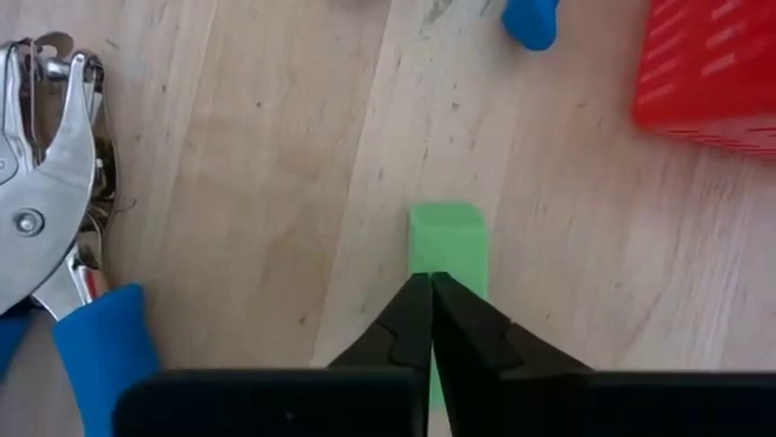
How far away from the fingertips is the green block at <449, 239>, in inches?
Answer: 0.7
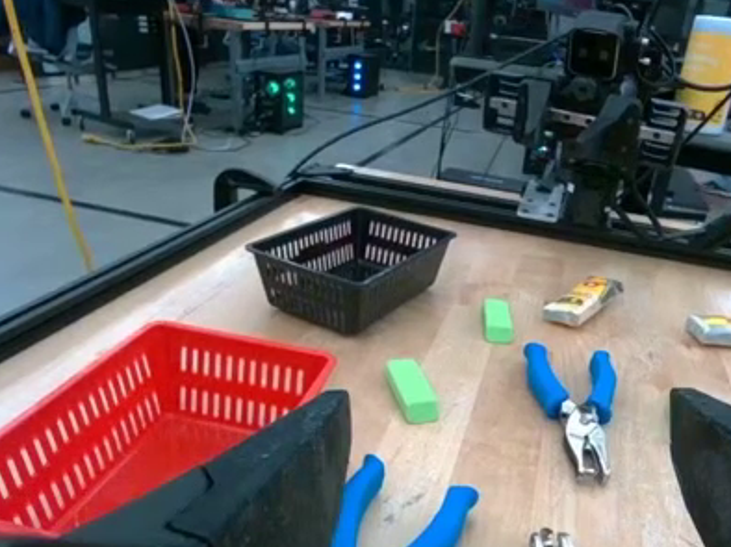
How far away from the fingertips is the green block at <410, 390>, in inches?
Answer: 11.4
